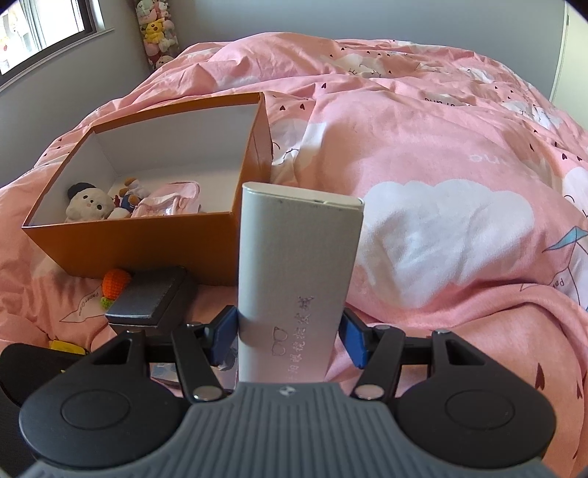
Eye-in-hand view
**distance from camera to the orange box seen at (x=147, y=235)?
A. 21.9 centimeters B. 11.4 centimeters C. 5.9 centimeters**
A.

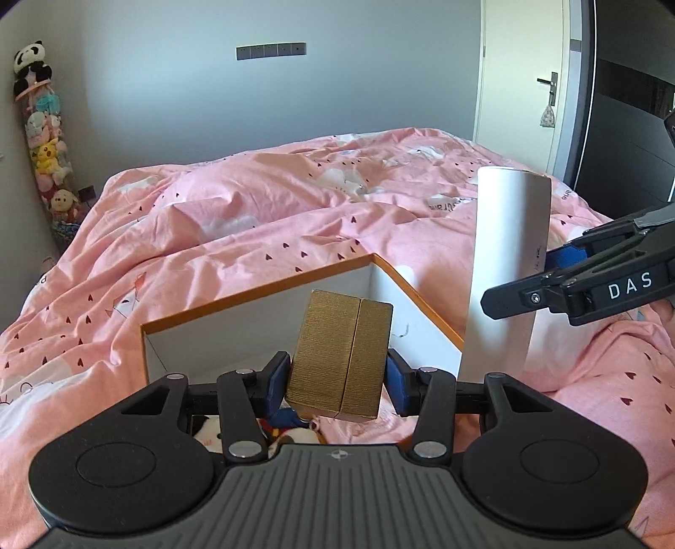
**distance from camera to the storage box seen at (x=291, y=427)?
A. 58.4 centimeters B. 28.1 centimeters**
B.

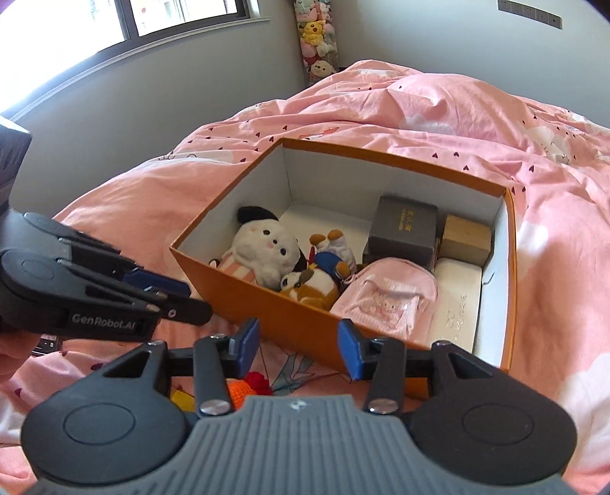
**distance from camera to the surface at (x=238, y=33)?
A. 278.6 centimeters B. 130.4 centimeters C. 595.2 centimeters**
B.

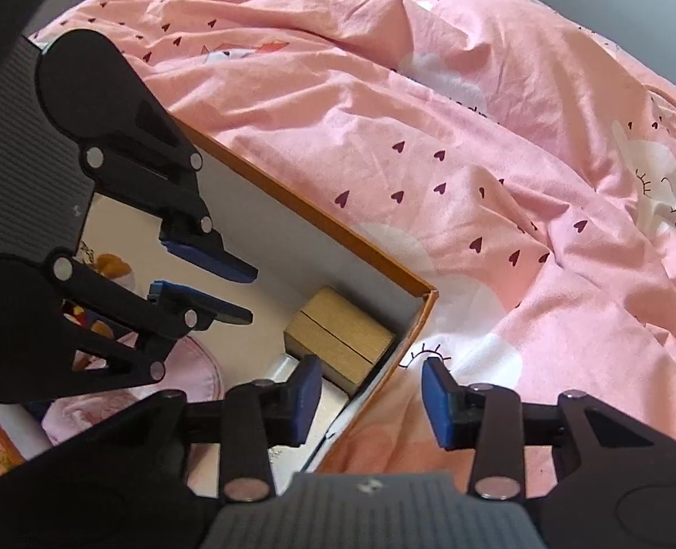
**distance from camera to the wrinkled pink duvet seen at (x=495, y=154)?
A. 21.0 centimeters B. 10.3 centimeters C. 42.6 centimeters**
C.

